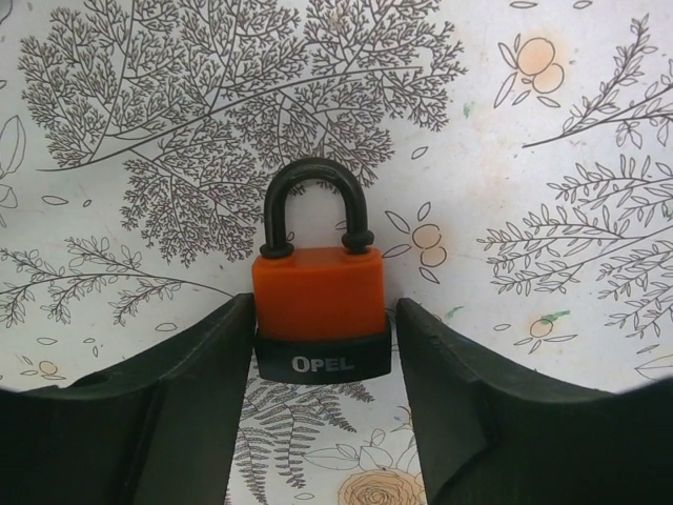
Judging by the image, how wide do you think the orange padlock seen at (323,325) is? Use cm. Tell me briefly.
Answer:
Around 4.2 centimeters, I'd say.
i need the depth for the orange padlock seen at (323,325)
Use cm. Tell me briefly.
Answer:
13.4 centimeters.
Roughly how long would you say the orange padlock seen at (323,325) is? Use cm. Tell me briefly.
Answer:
Roughly 7.3 centimeters at its longest.
